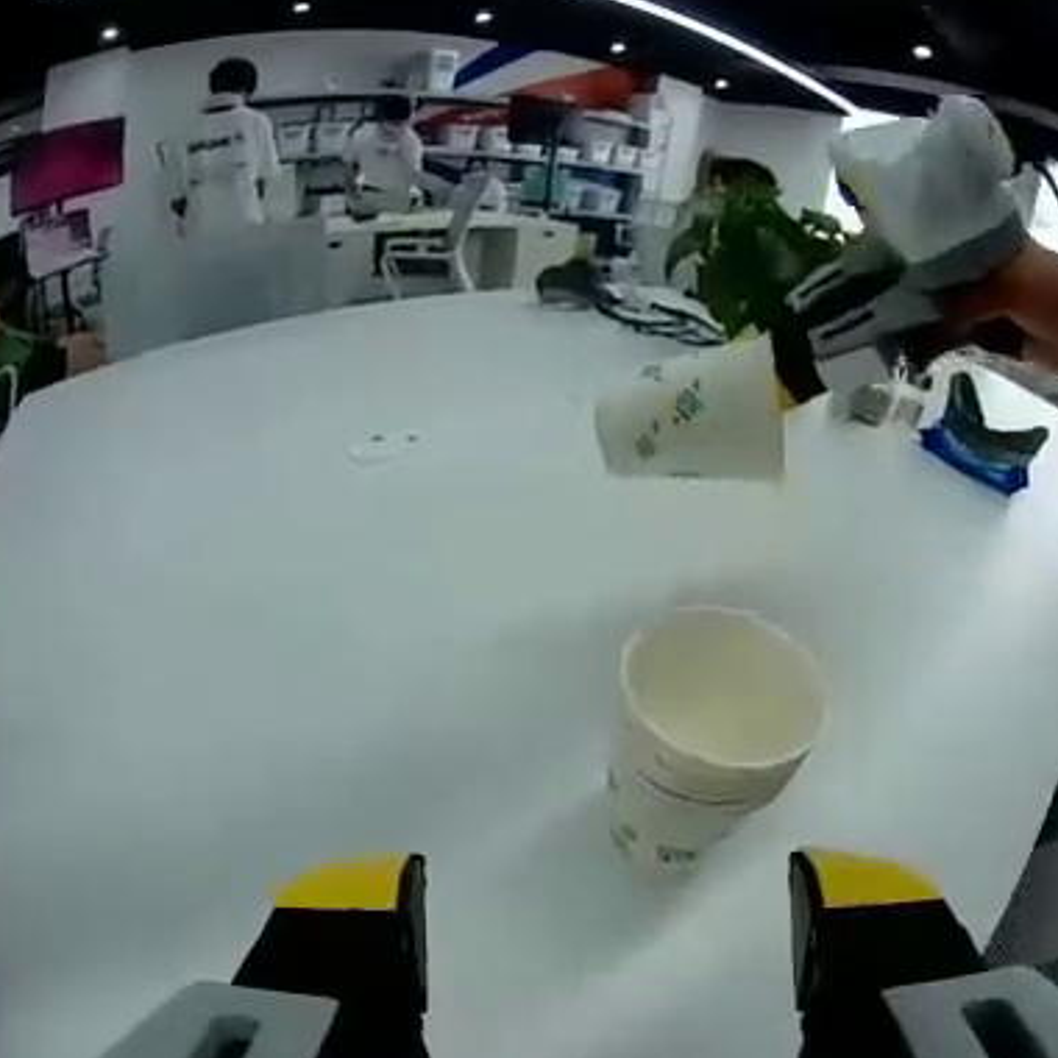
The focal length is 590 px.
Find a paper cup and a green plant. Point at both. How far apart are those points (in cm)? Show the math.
Paper cup: pixel (694, 416), depth ≈ 25.0 cm
Green plant: pixel (758, 251), depth ≈ 67.5 cm
Offset in the image plane ≈ 40.1 cm
Depth offset = 67.5 − 25.0 = 42.5 cm
Total distance = √(offset in the image plane² + depth offset²) = √(40.1² + 42.5²) = 58.4 cm
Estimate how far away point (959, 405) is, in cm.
69.8
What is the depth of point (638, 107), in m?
4.64
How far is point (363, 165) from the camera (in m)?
2.91
